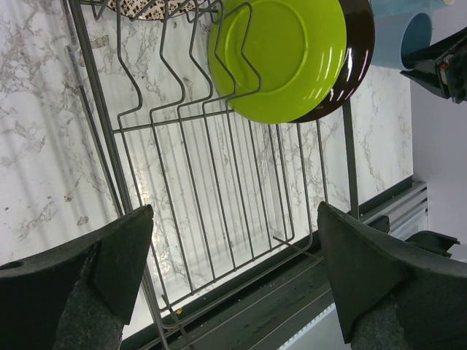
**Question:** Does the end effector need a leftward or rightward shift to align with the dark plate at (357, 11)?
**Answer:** right

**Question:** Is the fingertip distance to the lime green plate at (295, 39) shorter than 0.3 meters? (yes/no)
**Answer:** yes

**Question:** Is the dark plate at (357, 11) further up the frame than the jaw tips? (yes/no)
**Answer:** yes

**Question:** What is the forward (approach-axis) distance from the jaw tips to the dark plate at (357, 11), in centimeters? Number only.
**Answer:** 21

